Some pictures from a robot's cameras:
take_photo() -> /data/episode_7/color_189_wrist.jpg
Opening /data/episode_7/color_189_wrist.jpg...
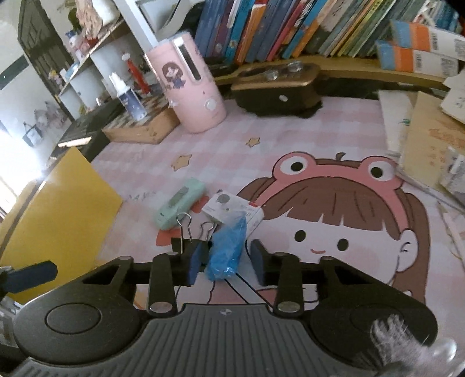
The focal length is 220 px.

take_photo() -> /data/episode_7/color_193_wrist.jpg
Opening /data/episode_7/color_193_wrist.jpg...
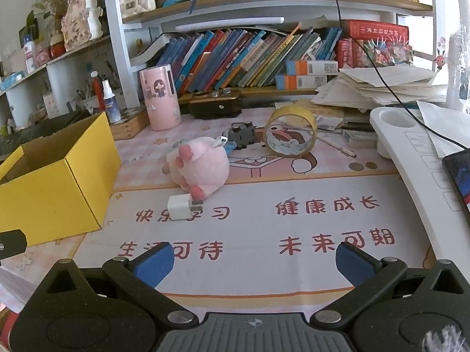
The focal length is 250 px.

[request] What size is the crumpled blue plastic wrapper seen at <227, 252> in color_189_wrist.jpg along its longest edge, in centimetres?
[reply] Approx. 5 cm.
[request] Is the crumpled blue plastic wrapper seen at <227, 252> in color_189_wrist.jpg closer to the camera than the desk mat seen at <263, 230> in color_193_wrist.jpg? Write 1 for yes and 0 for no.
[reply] 1
